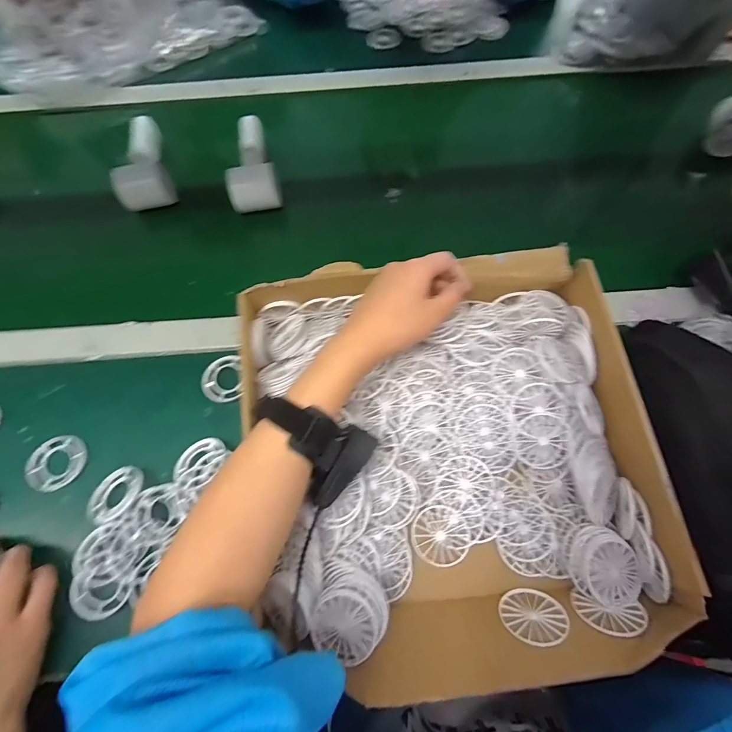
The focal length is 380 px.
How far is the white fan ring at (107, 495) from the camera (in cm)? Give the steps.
Edges: (90, 519), (140, 469)
Actual size ~ 6.8 cm
Size in pixels = sqrt((140 - 90)**2 + (519 - 469)**2) = 71 px
Depth = focal length * actual size / size in pixels = 380 * 6.8 / 71 = 36.4 cm
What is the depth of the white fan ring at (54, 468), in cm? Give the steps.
Edges: (25, 464), (86, 464)
Actual size ~ 6.3 cm
Size in pixels = 86 - 25 = 61 px
Depth = focal length * actual size / size in pixels = 380 * 6.3 / 61 = 39.2 cm
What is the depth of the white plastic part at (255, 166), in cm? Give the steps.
Edges: (240, 118), (266, 210)
Actual size ~ 13.0 cm
Size in pixels = sqrt((266 - 240)**2 + (210 - 118)**2) = 96 px
Depth = focal length * actual size / size in pixels = 380 * 13.0 / 96 = 51.5 cm
